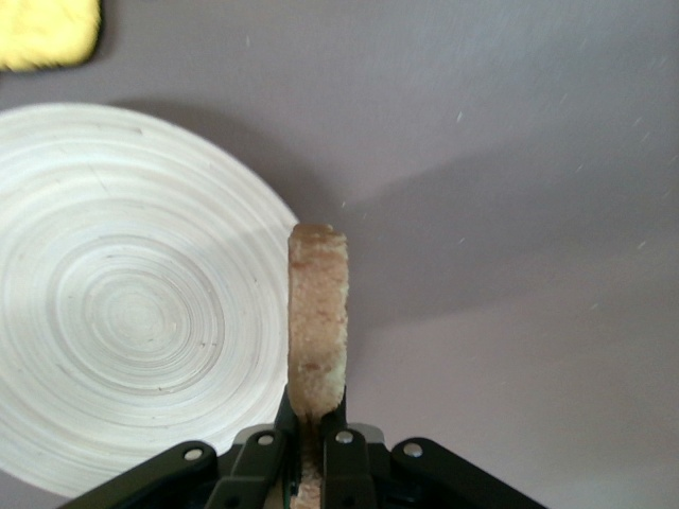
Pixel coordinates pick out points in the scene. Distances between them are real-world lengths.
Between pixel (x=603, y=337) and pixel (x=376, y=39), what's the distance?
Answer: Estimated: 0.288 meters.
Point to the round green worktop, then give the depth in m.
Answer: I'd need a view that shows the round green worktop, and this one doesn't.
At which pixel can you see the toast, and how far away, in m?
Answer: (x=317, y=318), 0.123 meters
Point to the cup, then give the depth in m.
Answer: This photo doesn't show any cup.
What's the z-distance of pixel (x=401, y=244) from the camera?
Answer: 0.305 meters or so.
